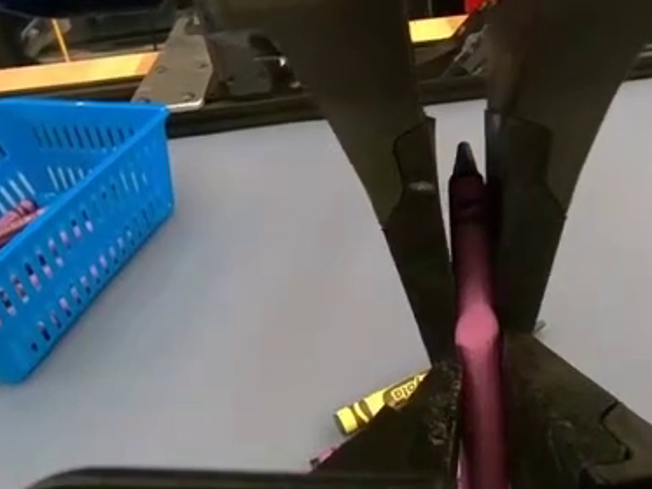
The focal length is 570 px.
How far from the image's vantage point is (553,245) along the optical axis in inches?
3.91

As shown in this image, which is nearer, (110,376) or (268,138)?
(110,376)

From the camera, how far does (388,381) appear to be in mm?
217

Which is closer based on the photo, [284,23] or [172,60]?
[284,23]

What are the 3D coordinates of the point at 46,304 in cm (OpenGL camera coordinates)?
(-11.4, -2.5, -25.0)

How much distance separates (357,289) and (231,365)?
6.4 centimetres

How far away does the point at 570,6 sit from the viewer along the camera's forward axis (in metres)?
0.077

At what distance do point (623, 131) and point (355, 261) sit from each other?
0.187 metres

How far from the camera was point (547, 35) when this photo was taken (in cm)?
8.1

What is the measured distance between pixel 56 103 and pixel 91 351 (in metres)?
0.150

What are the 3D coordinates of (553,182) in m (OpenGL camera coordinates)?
(0.040, 0.011, -0.095)

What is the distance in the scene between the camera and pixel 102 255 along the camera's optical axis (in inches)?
11.00

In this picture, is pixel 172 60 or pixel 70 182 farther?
pixel 172 60

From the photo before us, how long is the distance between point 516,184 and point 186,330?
7.58 inches

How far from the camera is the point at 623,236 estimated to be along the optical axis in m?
0.255

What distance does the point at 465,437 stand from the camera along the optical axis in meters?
0.086

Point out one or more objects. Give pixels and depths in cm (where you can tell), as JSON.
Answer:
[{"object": "yellow crayon", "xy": [378, 404]}, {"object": "purple crayon", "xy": [465, 290], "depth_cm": 10.6}]

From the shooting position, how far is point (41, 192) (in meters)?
0.358
